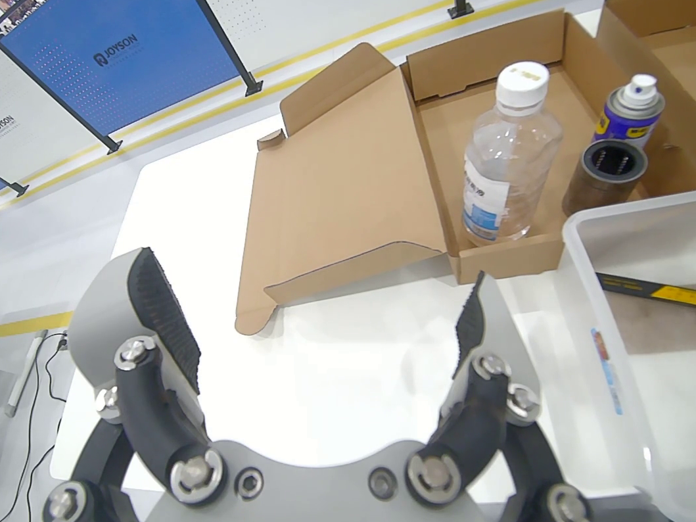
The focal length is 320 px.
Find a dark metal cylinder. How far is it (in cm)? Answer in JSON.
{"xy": [610, 168], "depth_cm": 27.2}
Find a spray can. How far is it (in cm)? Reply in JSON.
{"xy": [633, 108], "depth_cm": 24.8}
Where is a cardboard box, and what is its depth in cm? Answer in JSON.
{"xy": [359, 194], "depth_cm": 37.9}
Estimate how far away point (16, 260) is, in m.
2.385
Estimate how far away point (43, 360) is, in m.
1.679
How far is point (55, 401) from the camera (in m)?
1.493
